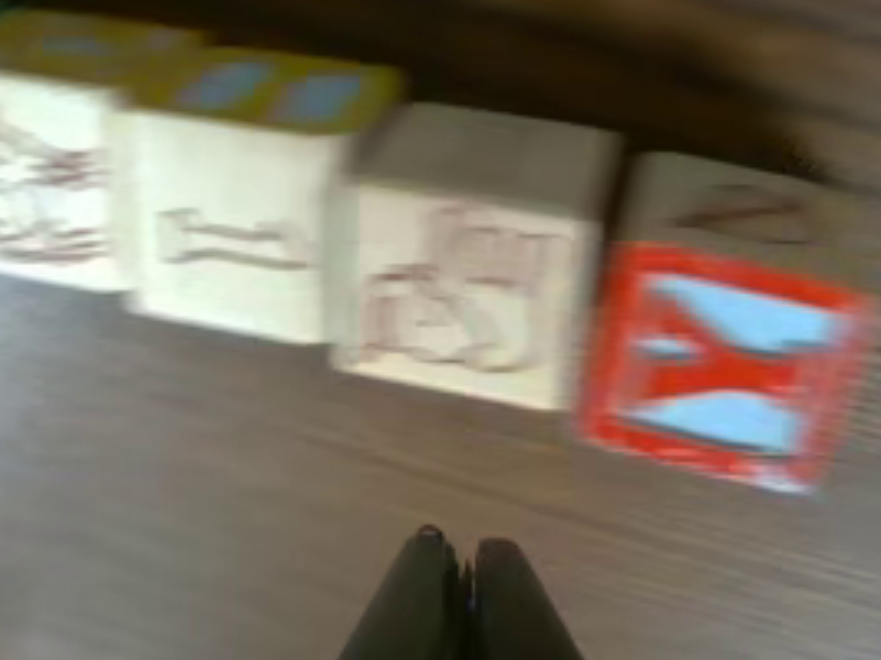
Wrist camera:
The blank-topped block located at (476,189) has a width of 1.2 inches.
